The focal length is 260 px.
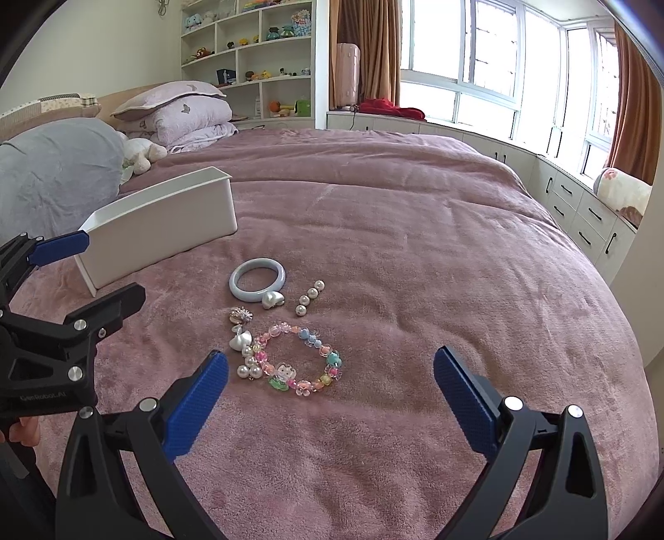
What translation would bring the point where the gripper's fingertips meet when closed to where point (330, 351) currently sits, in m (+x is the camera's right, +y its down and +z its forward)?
(-0.002, 0.031, 0.096)

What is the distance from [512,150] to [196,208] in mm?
2170

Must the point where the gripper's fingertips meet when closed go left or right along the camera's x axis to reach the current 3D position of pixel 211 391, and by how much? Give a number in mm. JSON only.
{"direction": "left", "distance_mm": 49}

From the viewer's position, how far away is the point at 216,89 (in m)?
1.144

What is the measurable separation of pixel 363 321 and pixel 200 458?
19.7 cm

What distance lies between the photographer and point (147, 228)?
300mm

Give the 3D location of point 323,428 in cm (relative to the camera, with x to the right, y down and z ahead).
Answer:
(-0.6, 11.5, 16.9)

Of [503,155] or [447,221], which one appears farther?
[503,155]

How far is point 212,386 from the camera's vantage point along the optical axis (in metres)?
0.088

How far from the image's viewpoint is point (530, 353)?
198 millimetres

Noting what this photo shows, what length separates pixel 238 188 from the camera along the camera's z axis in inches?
21.96

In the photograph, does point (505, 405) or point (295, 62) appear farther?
point (295, 62)

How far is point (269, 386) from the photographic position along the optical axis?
0.198m

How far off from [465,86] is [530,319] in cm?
252.7

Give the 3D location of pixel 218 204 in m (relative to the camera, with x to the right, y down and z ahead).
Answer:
(-0.176, -0.112, 0.358)

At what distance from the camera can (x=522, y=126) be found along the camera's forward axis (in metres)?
1.707

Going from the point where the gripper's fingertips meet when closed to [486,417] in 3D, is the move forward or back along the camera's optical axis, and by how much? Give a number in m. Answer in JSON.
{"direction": "back", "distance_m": 0.070}

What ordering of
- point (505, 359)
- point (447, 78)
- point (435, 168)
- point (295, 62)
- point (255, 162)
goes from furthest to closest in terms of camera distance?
1. point (447, 78)
2. point (295, 62)
3. point (255, 162)
4. point (435, 168)
5. point (505, 359)

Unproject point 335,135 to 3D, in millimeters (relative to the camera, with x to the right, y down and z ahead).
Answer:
(15, -688, 1116)

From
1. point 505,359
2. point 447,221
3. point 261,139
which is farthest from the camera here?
point 261,139

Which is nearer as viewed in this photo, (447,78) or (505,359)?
(505,359)

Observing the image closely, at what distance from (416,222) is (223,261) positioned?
0.319 meters

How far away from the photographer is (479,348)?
215mm

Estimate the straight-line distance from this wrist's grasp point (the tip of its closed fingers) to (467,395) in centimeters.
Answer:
7.3

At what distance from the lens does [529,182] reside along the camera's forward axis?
153.5cm

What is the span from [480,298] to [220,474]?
1.027ft

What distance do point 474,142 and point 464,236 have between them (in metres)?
1.722
